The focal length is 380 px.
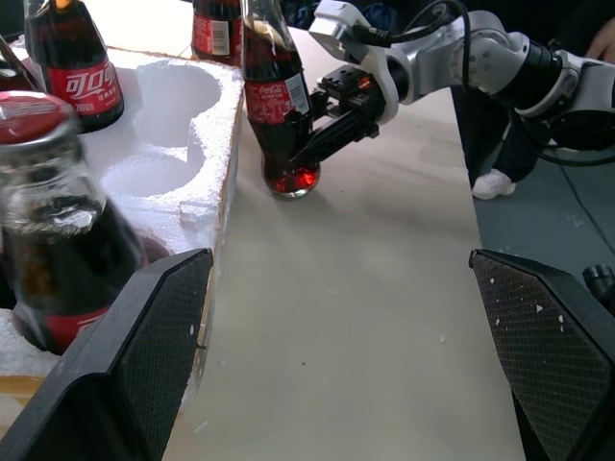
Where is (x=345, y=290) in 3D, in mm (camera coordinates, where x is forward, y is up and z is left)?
(292, -45, -29)

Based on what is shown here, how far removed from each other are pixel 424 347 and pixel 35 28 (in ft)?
1.064

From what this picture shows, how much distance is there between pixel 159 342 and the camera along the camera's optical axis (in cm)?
7.0

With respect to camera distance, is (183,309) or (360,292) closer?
(183,309)

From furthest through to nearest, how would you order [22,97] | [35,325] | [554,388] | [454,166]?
[454,166] → [35,325] → [22,97] → [554,388]

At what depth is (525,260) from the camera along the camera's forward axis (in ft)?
0.281

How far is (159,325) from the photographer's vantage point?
70 millimetres

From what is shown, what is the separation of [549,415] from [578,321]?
2.1cm

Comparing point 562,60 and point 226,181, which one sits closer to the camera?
point 226,181

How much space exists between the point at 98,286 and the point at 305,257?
0.604 ft

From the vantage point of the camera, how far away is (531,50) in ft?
1.092

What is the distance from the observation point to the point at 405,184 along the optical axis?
0.393 m

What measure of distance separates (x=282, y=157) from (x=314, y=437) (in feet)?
0.685

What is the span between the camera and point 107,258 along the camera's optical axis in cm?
13.6

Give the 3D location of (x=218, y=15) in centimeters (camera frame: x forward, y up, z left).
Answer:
(34.2, 19.8, 8.1)

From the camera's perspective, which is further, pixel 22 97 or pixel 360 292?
pixel 360 292

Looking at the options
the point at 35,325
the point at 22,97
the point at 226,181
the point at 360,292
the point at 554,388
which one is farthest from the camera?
the point at 360,292

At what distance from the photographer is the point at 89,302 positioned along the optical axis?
0.139 meters

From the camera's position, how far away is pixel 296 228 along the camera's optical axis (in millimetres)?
327

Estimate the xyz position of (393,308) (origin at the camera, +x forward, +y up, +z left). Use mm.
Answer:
(288, -59, -65)

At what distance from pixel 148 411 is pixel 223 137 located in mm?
198

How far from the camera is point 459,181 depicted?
16.33 inches

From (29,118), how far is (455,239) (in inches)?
13.01
